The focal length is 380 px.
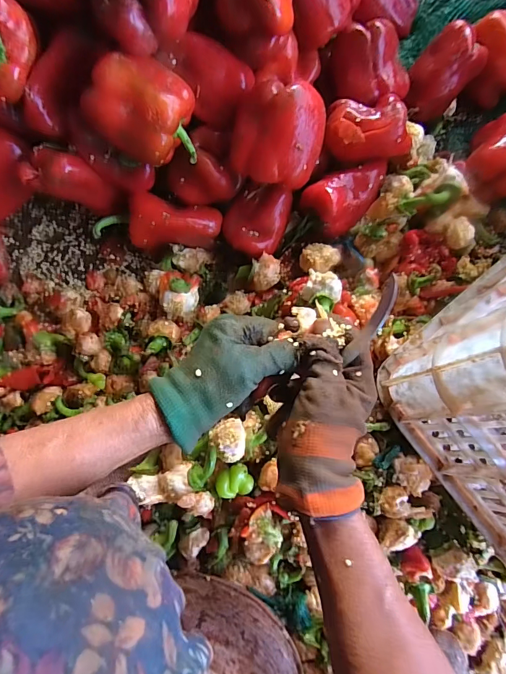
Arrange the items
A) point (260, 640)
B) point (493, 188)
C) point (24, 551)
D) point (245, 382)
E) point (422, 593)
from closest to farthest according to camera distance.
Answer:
point (24, 551) → point (245, 382) → point (260, 640) → point (422, 593) → point (493, 188)

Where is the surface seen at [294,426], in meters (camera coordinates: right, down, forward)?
(0.030, 0.065, 0.279)

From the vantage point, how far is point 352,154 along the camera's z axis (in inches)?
16.78

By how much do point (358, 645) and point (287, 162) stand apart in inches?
15.70

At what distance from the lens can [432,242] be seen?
46.0cm

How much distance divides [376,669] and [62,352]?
43.7 centimetres

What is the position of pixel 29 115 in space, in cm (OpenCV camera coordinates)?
(-22.3, -22.0, 38.2)

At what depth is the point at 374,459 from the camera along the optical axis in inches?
15.86

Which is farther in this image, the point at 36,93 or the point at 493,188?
the point at 493,188

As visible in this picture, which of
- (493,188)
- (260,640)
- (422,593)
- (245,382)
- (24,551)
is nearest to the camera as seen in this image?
(24,551)

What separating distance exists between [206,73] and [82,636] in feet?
1.412

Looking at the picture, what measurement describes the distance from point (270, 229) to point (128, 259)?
7.52 inches

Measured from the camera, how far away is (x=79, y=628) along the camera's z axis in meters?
0.114

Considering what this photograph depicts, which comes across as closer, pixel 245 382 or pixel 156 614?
pixel 156 614

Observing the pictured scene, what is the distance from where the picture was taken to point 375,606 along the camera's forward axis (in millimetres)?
245

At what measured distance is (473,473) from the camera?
351 mm

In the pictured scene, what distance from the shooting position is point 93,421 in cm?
25.6

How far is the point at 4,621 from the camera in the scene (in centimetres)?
10.8

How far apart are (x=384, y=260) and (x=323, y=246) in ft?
0.257

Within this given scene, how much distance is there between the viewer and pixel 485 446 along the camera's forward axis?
32.0 centimetres

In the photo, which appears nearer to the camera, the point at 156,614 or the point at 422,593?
the point at 156,614

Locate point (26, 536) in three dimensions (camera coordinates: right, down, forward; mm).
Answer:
(-80, 70, 135)

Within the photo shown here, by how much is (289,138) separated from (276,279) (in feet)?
0.510
